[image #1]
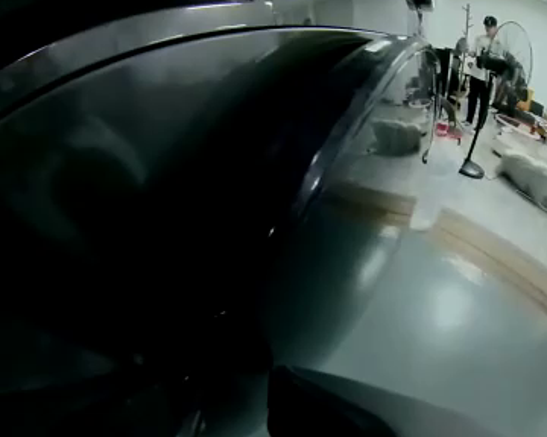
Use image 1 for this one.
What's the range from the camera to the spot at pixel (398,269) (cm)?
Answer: I'd estimate 85.4 cm.
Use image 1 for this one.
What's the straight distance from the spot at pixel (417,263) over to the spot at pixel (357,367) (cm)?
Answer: approx 51.8 cm
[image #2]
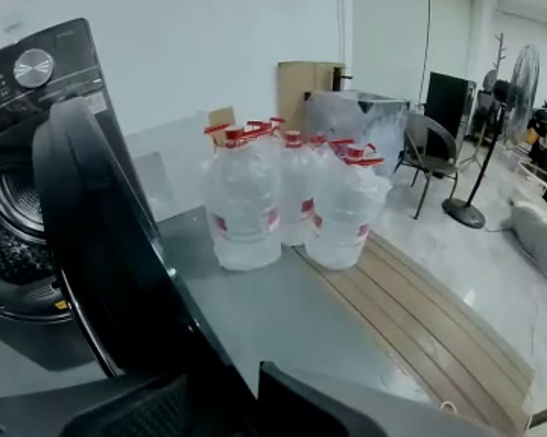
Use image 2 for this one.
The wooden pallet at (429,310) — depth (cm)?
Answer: About 87.9 cm from the camera.
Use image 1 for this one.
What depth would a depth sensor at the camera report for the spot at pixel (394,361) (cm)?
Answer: About 59.0 cm from the camera.
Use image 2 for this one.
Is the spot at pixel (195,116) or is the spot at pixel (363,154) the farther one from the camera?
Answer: The spot at pixel (195,116) lies farther out.
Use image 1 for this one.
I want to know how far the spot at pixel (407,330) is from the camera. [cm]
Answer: 66.2 cm or so.
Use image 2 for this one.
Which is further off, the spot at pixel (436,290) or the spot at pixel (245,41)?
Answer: The spot at pixel (245,41) is the farther one.
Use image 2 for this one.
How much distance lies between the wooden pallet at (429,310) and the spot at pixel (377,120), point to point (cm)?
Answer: ~106.6 cm
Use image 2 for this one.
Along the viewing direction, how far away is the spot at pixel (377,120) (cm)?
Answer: Estimated at 133.3 cm.
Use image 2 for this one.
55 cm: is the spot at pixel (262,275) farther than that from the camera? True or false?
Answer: true
